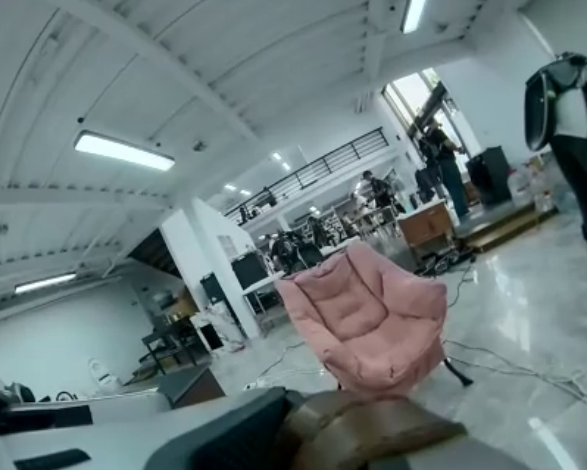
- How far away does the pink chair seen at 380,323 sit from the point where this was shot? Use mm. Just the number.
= 1062
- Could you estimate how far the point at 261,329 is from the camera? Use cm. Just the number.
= 329.9
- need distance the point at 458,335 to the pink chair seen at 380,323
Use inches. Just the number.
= 25.9
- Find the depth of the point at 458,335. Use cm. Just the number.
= 116.9
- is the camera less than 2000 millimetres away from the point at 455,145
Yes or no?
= no
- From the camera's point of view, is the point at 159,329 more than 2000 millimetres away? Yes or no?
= yes
